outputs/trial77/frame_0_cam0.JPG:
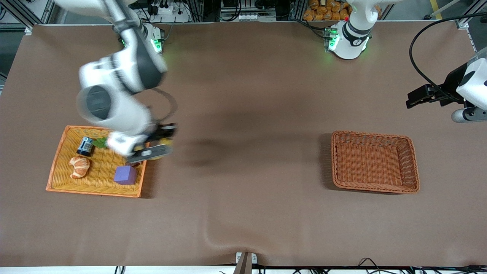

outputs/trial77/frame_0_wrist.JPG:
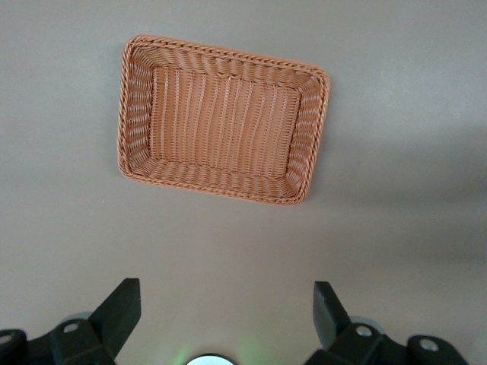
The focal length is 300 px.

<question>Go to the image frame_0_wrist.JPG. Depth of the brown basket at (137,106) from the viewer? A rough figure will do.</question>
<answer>About 520 mm</answer>
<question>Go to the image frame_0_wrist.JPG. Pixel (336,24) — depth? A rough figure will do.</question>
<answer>About 520 mm</answer>
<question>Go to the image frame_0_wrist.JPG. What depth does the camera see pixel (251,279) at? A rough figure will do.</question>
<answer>About 650 mm</answer>
